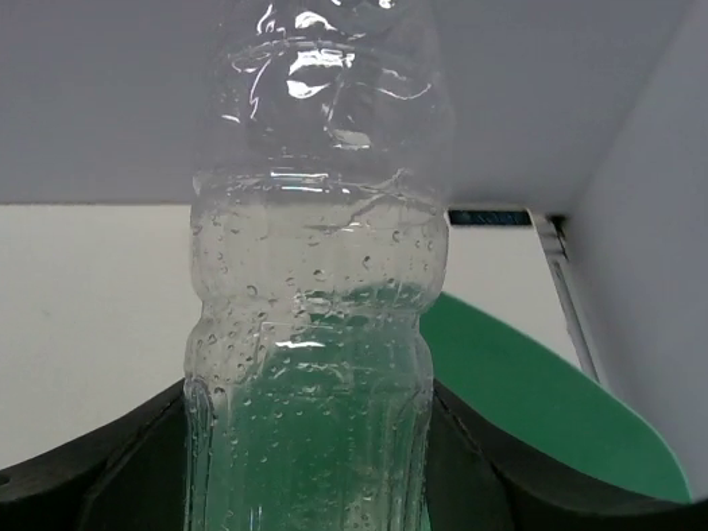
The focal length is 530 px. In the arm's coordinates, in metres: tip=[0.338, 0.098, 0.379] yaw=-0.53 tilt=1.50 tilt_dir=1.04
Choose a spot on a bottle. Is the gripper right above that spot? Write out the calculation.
Bottle: pixel (320, 225)
Where the gripper would land: (311, 390)
Offset right in the image ~ 0.002 m
Offset up in the image ~ 0.035 m
Image right, in the arm's axes = (cos(yaw), sin(yaw)) = (cos(-0.53), sin(-0.53)) = (0.863, -0.506)
Image up, in the arm's axes = (-sin(yaw), cos(yaw)) = (0.506, 0.863)
Move = offset right * image right + offset up * image up = 0.002 * (0.863, -0.506) + 0.035 * (0.506, 0.863) = (0.019, 0.029) m
Target = tip + move = (0.338, 0.098) + (0.019, 0.029) = (0.357, 0.127) m
Length of the move = sqrt(0.019**2 + 0.029**2) = 0.035 m
Lined up (within 0.02 m)? 0.035 >= 0.02, so no
